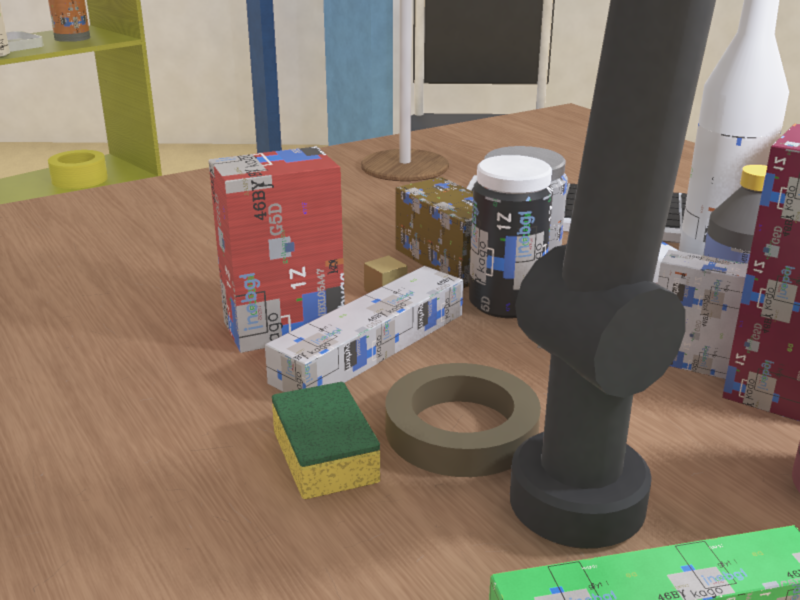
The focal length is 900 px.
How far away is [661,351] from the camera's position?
51.5 cm

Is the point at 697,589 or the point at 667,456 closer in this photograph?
the point at 697,589

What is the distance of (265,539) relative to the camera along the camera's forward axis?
566mm

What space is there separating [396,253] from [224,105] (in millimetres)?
3260

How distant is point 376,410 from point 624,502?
218mm

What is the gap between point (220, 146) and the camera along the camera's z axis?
4066 millimetres

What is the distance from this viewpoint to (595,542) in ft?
1.812

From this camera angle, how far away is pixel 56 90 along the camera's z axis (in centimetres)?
401.0

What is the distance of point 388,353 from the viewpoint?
2.511 ft

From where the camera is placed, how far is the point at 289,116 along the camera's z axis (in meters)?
4.037

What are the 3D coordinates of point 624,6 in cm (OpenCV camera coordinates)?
(11.2, -14.6, 44.8)

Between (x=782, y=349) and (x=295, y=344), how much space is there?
370 mm

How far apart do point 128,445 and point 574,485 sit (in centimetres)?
32.1

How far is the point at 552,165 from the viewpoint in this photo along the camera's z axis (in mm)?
896

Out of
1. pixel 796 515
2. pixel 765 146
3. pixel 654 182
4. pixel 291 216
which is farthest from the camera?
pixel 765 146

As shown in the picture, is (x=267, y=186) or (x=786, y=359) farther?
(x=267, y=186)

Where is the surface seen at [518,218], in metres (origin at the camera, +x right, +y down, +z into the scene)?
(0.103, -0.071, 0.781)
